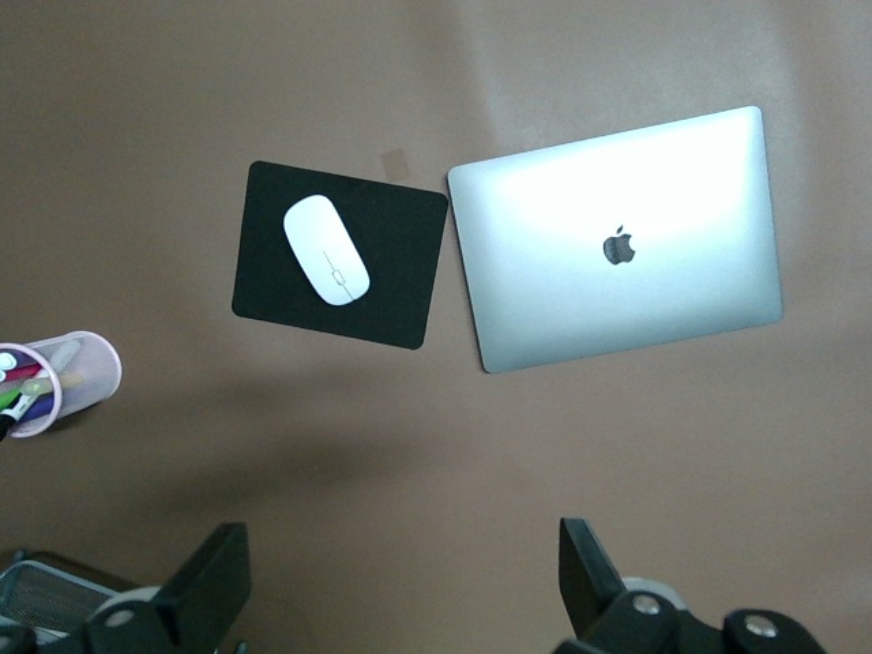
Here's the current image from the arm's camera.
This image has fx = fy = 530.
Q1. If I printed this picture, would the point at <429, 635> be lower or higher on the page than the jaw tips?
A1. Lower

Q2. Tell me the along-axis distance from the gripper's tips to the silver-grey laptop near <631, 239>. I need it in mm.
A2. 365 mm

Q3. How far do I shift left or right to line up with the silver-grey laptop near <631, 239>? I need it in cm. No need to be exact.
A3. Right 20 cm

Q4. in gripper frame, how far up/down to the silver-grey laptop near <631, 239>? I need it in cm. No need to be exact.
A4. Up 12 cm

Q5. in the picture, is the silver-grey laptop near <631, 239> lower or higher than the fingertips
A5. Higher

